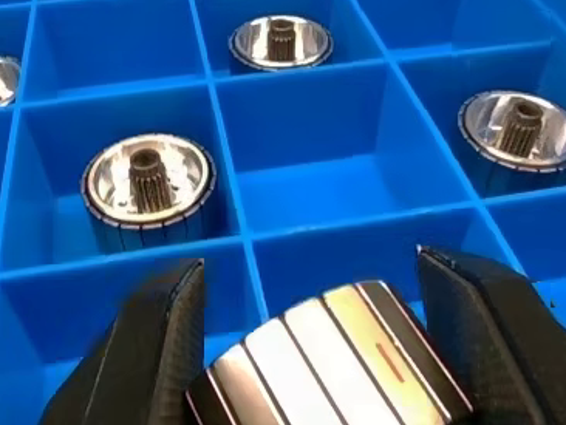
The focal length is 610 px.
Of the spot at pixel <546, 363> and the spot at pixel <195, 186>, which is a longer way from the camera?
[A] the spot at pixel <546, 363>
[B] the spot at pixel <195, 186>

[B]

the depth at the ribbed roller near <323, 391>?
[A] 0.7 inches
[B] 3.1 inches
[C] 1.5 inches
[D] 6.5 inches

[B]

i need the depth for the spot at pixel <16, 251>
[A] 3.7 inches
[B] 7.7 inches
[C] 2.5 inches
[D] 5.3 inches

[D]

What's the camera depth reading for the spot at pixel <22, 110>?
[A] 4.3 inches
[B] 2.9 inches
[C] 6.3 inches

[C]

